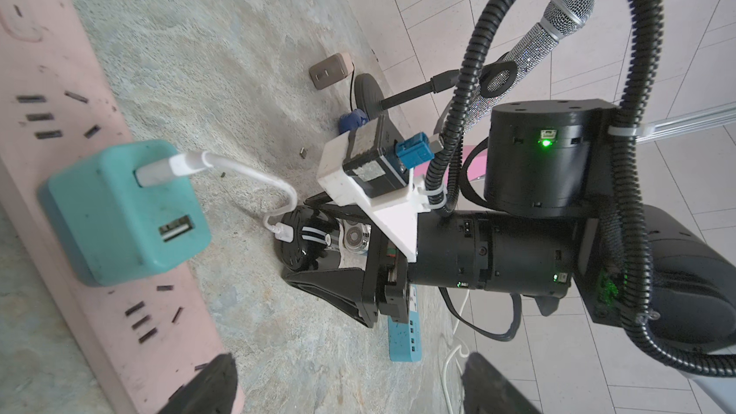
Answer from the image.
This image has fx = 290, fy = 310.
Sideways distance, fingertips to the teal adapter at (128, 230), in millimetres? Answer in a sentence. The off-center distance of the teal adapter at (128, 230) from the gripper centerline is 70 millimetres left.
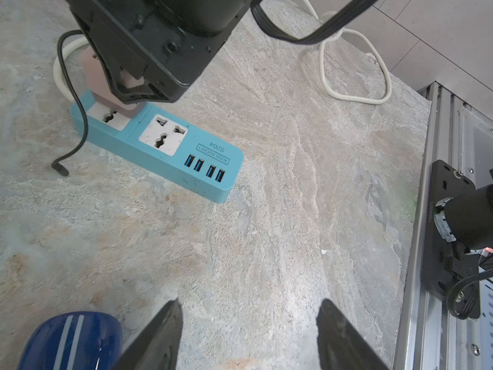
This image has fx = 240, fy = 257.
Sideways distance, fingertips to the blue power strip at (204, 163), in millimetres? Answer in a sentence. The off-center distance of the blue power strip at (204, 163) from the gripper centerline is 42 millimetres left.
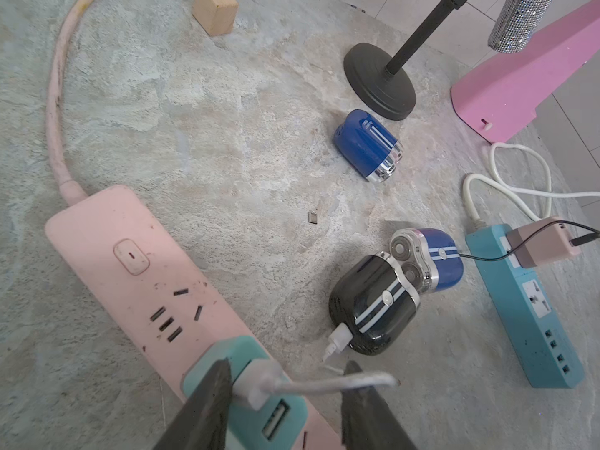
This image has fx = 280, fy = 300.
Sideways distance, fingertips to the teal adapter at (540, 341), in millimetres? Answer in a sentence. The off-center distance of the teal adapter at (540, 341) from the gripper centerline is 247 millimetres right.
